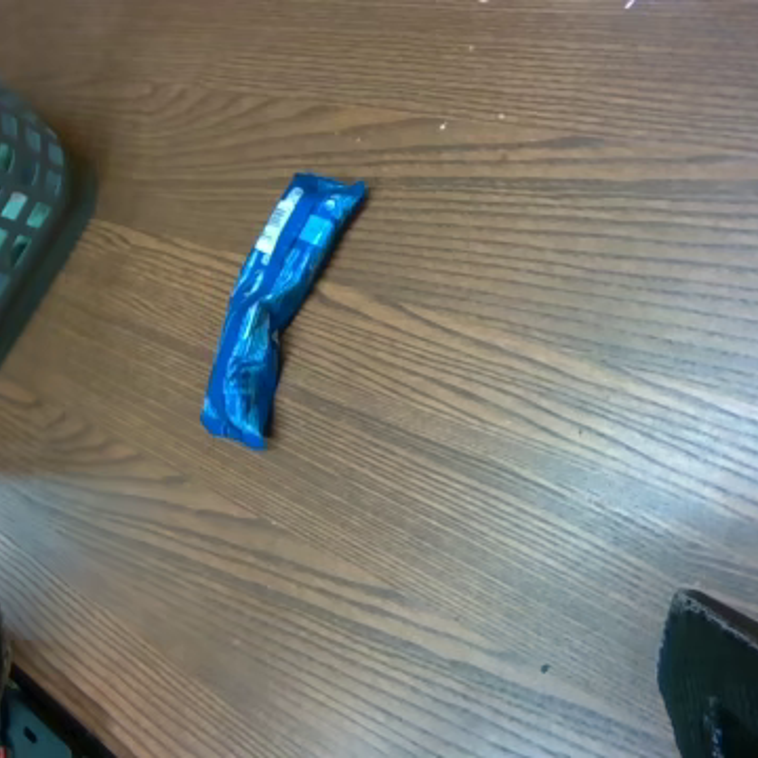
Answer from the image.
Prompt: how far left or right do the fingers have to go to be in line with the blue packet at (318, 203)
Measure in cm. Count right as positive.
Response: -0.9

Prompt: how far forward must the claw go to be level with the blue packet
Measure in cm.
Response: 37.5

